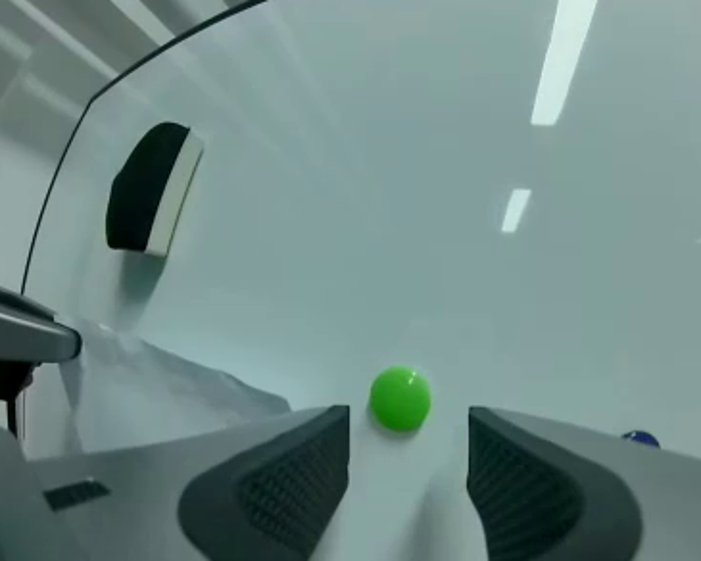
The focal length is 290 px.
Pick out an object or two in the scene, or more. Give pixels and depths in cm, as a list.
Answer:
- green magnet (398,398): 13.2 cm

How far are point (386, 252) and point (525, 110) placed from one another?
122 mm

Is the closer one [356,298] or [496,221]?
[496,221]

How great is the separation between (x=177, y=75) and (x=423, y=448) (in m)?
0.472

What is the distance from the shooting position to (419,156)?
0.158 metres

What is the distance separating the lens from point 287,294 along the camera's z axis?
0.174 m

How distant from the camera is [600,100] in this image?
0.118 m

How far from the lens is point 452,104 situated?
6.14 inches

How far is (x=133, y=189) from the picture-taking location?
0.672 ft

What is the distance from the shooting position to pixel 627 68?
0.366 feet

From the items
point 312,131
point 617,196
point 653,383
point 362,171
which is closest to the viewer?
point 653,383

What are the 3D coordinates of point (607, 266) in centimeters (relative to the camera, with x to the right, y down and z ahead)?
(12.4, -0.5, 10.8)

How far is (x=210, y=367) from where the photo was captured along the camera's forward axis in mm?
189

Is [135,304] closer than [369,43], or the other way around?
[369,43]

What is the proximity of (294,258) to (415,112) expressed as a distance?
120 mm

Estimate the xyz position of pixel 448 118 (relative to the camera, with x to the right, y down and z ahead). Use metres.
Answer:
(0.058, -0.100, 0.155)

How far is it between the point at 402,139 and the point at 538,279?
0.376 feet

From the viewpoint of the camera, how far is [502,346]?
4.85 inches
